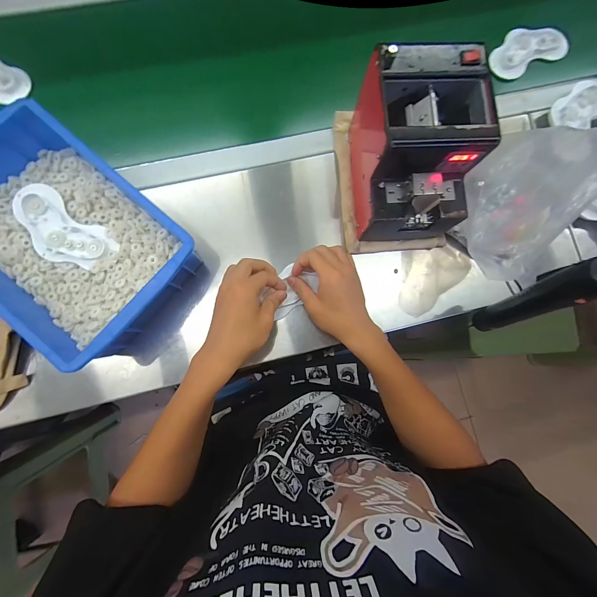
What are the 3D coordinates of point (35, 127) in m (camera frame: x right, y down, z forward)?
(-0.354, -0.230, 0.376)

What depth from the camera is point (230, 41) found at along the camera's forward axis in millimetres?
524

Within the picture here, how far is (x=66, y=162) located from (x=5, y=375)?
0.997 ft

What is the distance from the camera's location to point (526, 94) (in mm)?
504

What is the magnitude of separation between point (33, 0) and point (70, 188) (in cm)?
39.3

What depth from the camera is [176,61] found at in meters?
0.52

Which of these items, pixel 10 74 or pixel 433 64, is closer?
pixel 433 64

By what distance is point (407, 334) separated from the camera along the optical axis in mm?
984

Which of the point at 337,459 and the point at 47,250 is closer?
the point at 337,459

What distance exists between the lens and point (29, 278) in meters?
0.37

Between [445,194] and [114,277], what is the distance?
455 mm

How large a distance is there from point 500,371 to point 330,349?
61.05 inches

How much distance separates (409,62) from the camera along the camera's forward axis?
0.31 m

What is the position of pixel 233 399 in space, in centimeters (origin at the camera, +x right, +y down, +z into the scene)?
(-12.0, 18.6, 51.6)

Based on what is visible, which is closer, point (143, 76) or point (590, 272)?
point (590, 272)

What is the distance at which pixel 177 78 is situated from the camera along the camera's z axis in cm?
53.3

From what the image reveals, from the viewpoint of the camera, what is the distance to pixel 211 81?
0.55 metres

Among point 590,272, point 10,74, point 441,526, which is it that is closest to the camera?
point 441,526

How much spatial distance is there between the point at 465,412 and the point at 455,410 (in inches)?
1.49

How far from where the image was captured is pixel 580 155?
477mm

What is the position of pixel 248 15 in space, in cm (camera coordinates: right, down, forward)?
(-9.1, -51.2, 50.5)

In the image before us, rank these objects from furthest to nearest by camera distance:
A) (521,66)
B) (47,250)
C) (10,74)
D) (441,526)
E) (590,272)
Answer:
(521,66) > (10,74) > (47,250) > (590,272) > (441,526)

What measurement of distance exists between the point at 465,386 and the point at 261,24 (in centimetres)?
127.3
